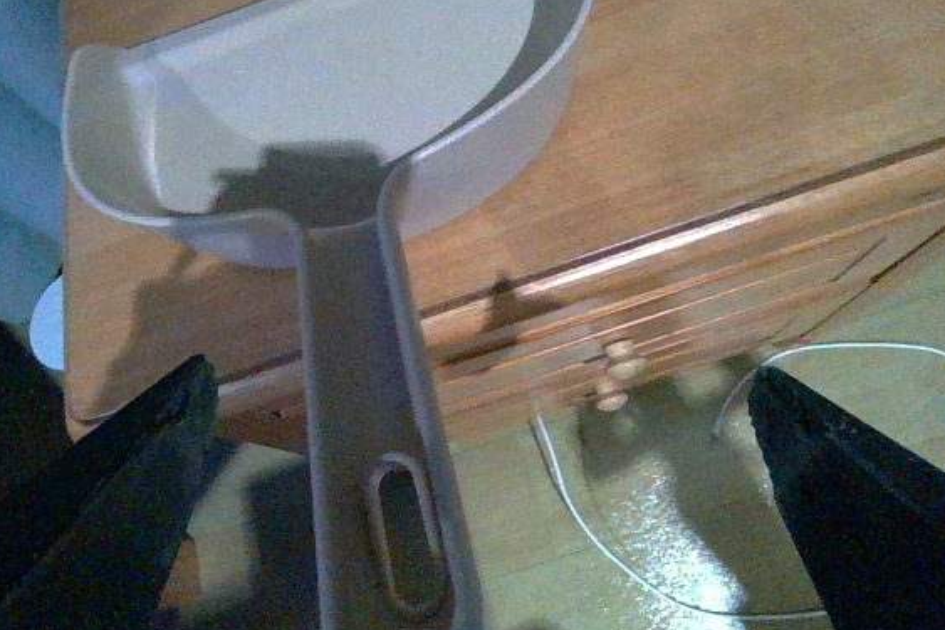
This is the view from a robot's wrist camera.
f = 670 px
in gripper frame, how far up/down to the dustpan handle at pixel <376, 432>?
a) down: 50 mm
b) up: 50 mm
a
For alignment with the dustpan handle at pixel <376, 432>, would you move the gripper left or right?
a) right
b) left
b
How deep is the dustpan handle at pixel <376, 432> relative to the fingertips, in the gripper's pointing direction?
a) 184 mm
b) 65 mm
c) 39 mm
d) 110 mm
c
